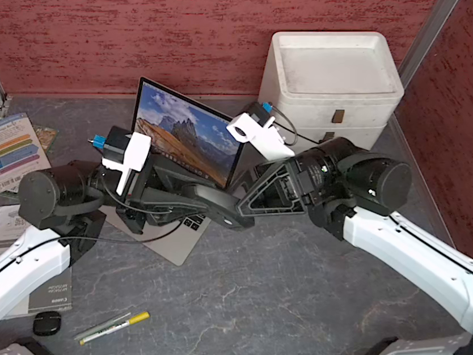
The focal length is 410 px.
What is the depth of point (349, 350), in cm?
79.9
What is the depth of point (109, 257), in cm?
91.7
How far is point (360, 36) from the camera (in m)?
0.993
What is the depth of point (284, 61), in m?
0.960
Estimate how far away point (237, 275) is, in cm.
89.3
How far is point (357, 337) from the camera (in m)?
0.816
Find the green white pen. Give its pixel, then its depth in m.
(113, 320), 0.819 m
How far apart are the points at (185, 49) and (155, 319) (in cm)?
68.7
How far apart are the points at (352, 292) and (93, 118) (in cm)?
78.5
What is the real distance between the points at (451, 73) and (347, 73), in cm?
28.6
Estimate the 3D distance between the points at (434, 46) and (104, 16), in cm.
86.6
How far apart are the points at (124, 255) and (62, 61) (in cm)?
58.0
